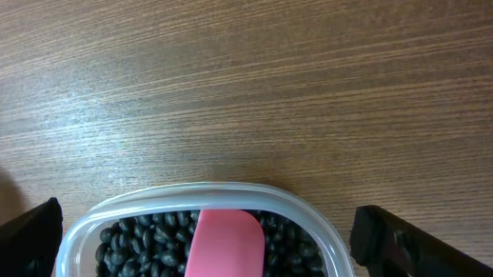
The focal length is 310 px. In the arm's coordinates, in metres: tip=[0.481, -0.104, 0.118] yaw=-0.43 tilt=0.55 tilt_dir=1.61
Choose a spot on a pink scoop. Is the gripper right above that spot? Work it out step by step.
Pink scoop: at (226, 250)
Where the gripper would land: (244, 183)
Error right in the picture ≈ -0.007 m
Error up in the picture ≈ -0.031 m
Picture right, in the arm's axes = (cos(yaw), sin(yaw)) = (cos(-0.43), sin(-0.43)) = (0.909, -0.417)
Picture up, in the arm's axes = (-sin(yaw), cos(yaw)) = (0.417, 0.909)
Move = error right × picture right + error up × picture up = -0.007 × (0.909, -0.417) + (-0.031) × (0.417, 0.909) = (-0.019, -0.025) m
New position = tip + move = (0.481, -0.104) + (-0.019, -0.025) = (0.462, -0.129) m
Length of the move = √((-0.019)² + (-0.025)²) = 0.031 m
Lined up (within 0.02 m)? 0.031 ≥ 0.02, so no
